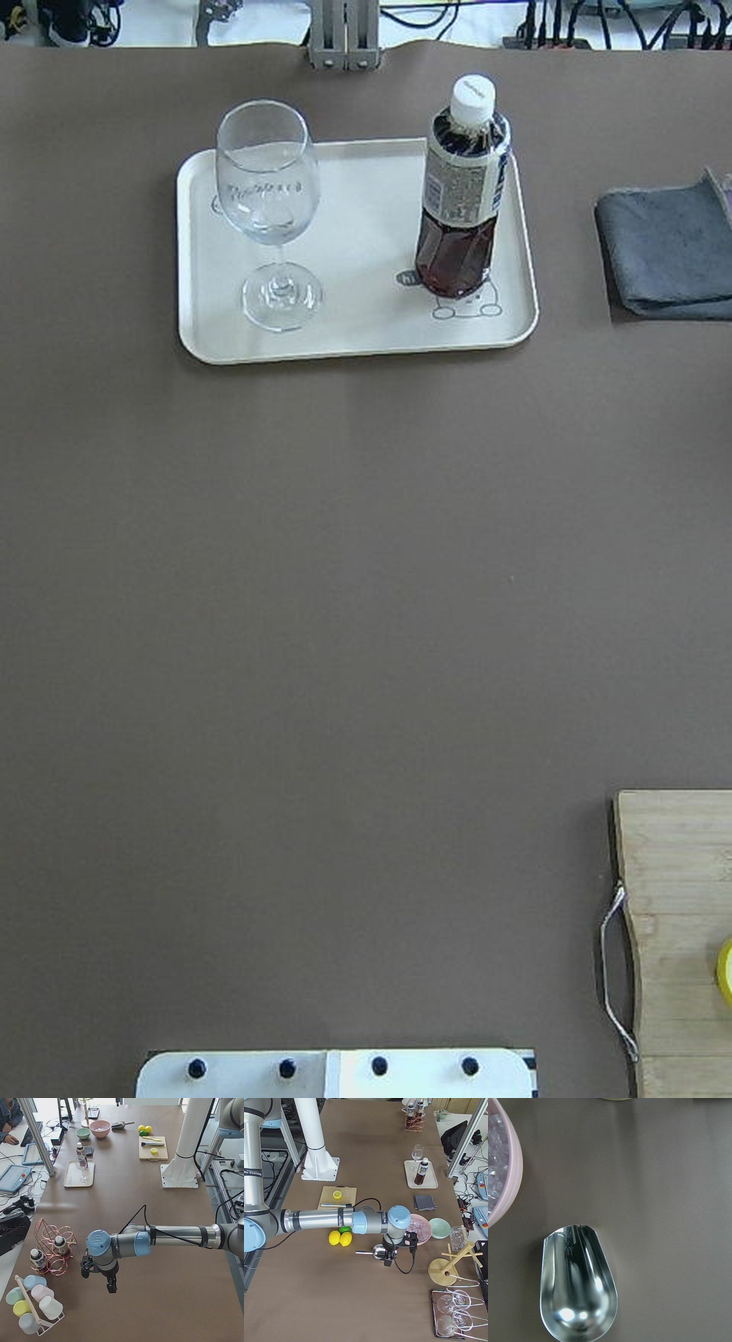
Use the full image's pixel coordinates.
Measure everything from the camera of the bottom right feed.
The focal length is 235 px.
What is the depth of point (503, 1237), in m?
0.328
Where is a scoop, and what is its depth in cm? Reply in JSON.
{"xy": [577, 1284], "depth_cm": 30.3}
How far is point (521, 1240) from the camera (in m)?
0.328
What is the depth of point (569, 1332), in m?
0.301
